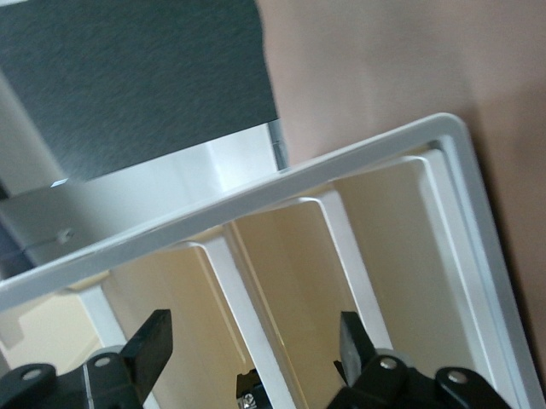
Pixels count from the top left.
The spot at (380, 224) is 2.2 in above the table.
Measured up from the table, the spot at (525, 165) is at 0.0 in.
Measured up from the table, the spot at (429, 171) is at 1.2 in.
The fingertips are 6.2 in off the table.
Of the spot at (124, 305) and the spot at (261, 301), the spot at (261, 301) is lower.
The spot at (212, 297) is 6.9 in above the table.
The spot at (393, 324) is 2.9 in above the table.
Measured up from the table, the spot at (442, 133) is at 0.9 in.
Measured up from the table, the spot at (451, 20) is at 0.0 in.
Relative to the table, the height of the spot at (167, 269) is 7.6 in.
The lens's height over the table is 5.9 in.
